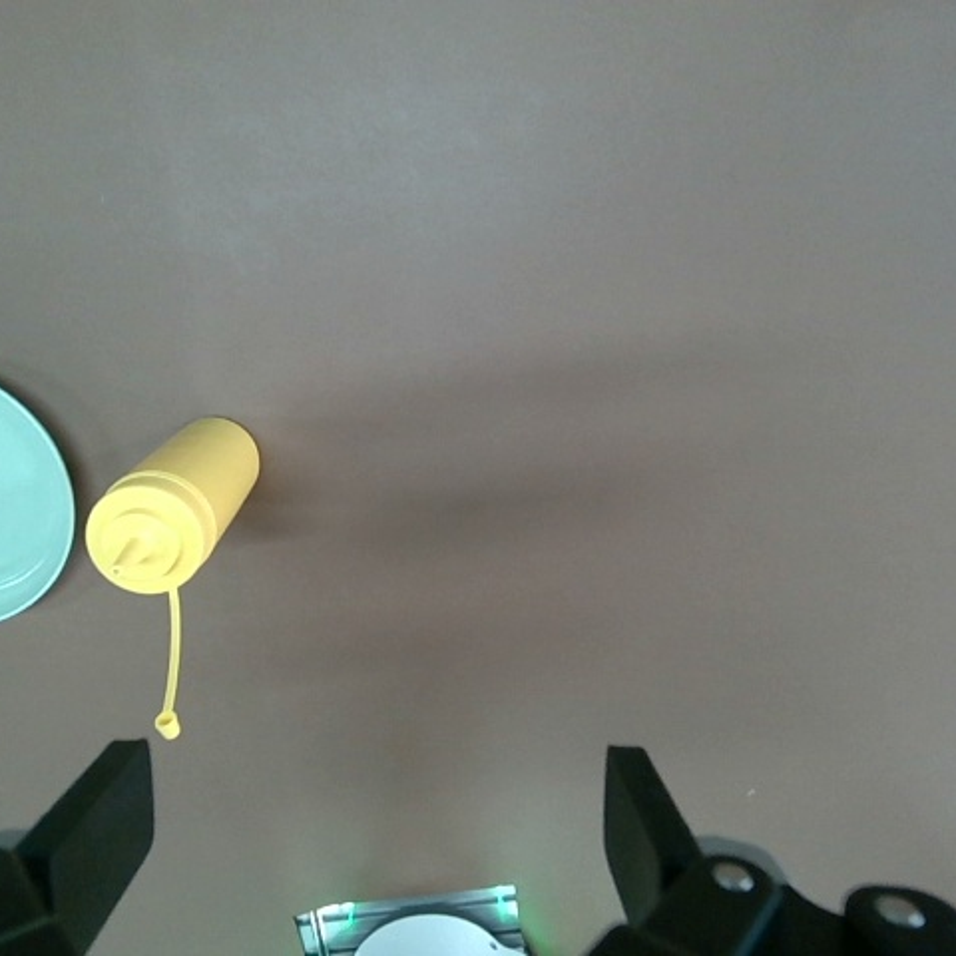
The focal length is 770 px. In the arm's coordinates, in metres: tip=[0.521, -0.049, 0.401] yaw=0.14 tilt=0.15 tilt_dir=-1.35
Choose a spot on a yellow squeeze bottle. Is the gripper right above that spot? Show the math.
Yellow squeeze bottle: at (156, 526)
Where the gripper would land: (408, 416)
Gap right in the image ≈ -0.129 m
Gap up in the image ≈ -0.024 m
Image right, in the arm's axes = (cos(yaw), sin(yaw)) = (cos(0.14), sin(0.14)) = (0.990, 0.140)
Image up, in the arm's axes = (-sin(yaw), cos(yaw)) = (-0.140, 0.990)
Move = gap right × image right + gap up × image up = -0.129 × (0.990, 0.140) + (-0.024) × (-0.140, 0.990) = (-0.124, -0.042) m
Goal = tip + move = (0.521, -0.049) + (-0.124, -0.042) = (0.397, -0.091) m
Distance to move = √((-0.124)² + (-0.042)²) = 0.131 m
Lined up (within 0.02 m)? 0.131 ≥ 0.02, so no
